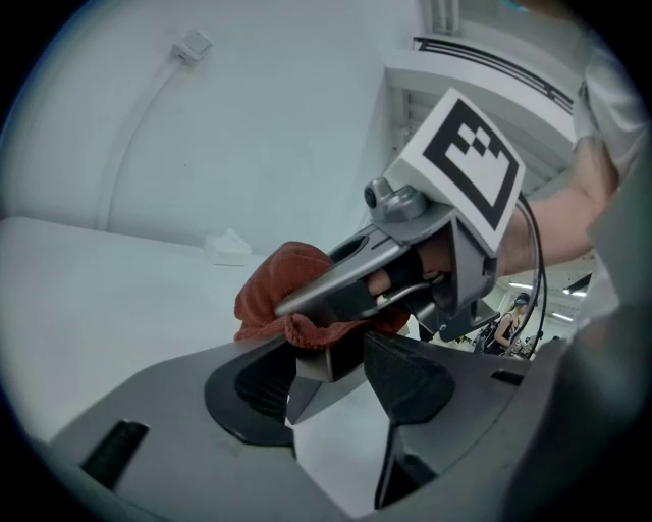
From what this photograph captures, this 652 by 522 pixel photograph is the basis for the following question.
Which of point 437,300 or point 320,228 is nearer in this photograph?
point 437,300

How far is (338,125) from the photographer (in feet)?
2.429

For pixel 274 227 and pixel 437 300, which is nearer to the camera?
pixel 437 300

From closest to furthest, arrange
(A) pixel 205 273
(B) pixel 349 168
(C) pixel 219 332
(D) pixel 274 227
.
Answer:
(C) pixel 219 332 < (A) pixel 205 273 < (D) pixel 274 227 < (B) pixel 349 168

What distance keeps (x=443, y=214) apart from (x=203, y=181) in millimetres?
578

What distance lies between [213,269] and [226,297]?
0.360ft

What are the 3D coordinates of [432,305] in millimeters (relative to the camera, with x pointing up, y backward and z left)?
(-38, -110, -87)

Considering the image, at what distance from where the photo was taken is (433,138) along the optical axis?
6.3 cm

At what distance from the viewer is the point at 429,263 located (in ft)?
0.308

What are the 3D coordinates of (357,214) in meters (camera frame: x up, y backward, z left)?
(0.506, -1.677, -0.336)

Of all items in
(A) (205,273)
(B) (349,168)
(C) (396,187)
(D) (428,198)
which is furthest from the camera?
(B) (349,168)

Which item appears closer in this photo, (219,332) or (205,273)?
(219,332)

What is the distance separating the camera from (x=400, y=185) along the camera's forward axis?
109 millimetres

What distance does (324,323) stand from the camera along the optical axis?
11.2cm

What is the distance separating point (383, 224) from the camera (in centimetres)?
11.9

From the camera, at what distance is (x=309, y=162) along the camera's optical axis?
71.3 cm

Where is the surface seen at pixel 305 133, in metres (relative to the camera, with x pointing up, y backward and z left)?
(0.588, -0.594, 0.103)

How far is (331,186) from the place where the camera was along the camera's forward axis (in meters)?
0.984

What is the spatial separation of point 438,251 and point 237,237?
42.5 centimetres

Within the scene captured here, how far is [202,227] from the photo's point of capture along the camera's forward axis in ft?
1.399

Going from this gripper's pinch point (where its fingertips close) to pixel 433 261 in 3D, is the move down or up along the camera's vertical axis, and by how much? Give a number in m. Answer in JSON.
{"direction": "up", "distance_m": 0.052}

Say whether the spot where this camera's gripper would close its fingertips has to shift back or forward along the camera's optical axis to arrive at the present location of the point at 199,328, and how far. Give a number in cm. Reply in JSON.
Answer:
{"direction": "forward", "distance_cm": 4.5}

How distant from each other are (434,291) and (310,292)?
94mm

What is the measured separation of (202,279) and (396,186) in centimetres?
34.5

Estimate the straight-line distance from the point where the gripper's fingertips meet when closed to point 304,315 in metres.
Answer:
0.028

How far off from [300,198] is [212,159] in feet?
1.556

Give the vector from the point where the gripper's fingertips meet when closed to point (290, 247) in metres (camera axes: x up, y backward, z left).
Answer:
(0.064, -0.022, 0.040)
